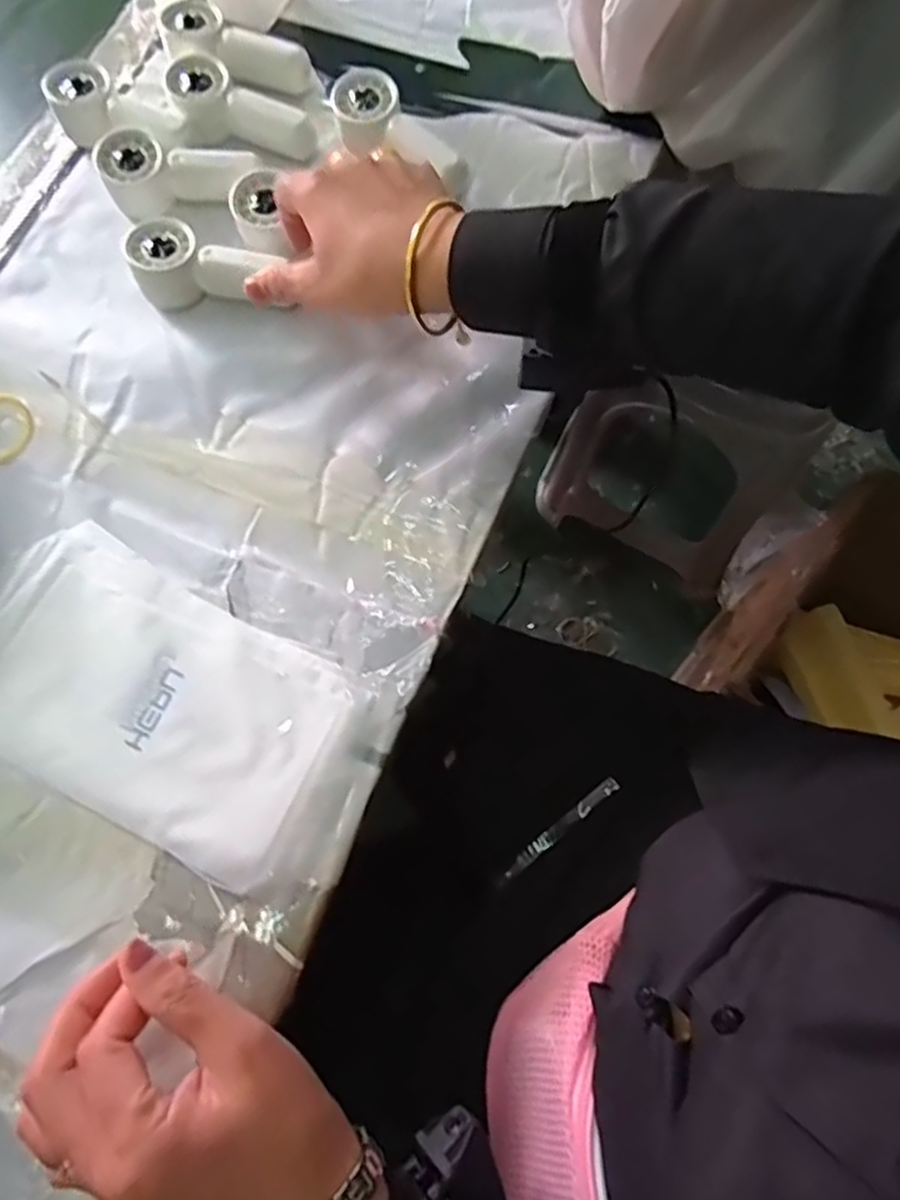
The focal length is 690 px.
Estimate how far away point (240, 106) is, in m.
0.48
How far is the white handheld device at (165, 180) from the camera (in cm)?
47.8
